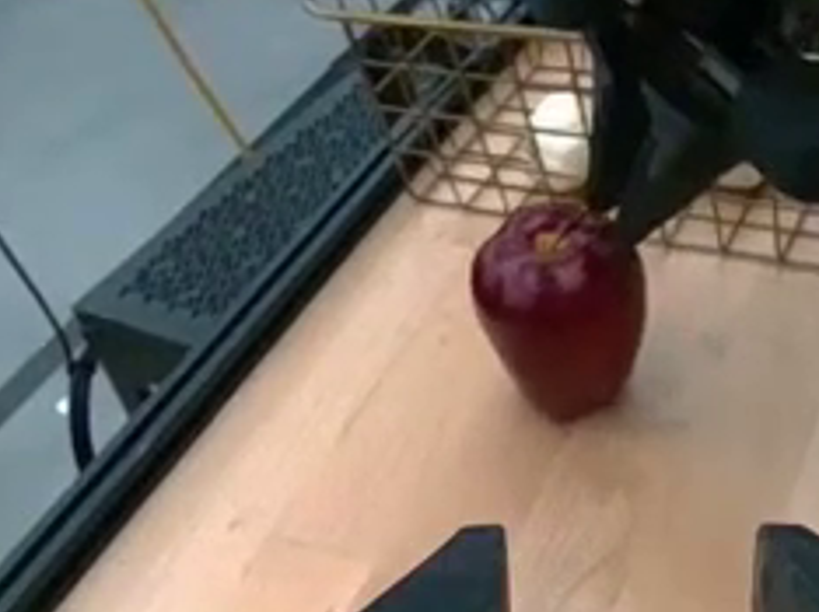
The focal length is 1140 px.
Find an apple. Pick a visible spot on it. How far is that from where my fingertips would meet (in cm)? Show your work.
Where the fingertips would meet: pixel (635, 598), depth ≈ 11.0 cm
Apple: pixel (558, 281), depth ≈ 44.2 cm
Ahead = object depth − fingertip depth = 44.2 − 11.0 = 33.2 cm
Right of the fingertips ≈ 0.1 cm
Down from the fingertips ≈ -6.5 cm
Distance = √(ahead² + right² + down²) = √(33.2² + 0.1² + (-6.5)²) = 33.8 cm
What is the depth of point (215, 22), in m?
2.841
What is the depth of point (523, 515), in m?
0.444
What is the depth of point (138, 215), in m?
2.243
